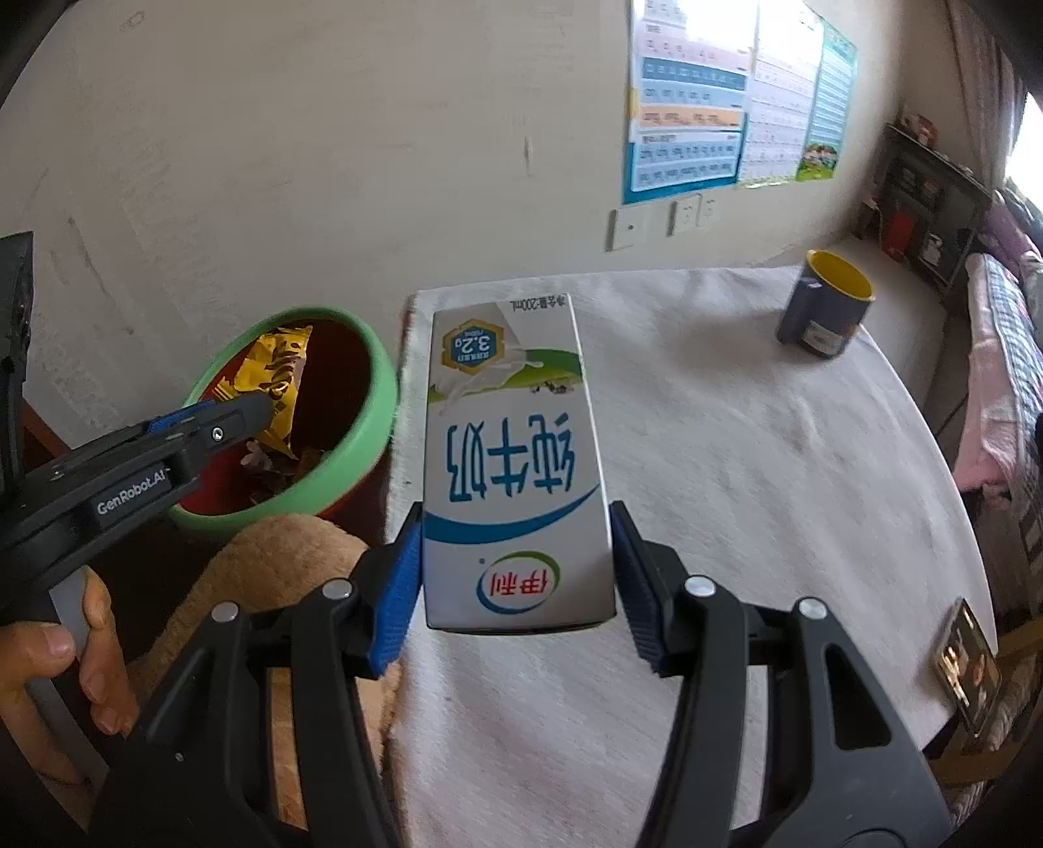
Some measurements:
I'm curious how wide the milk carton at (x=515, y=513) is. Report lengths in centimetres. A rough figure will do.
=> Looks like 5 centimetres.
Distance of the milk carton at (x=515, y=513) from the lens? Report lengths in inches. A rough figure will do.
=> The depth is 4 inches.
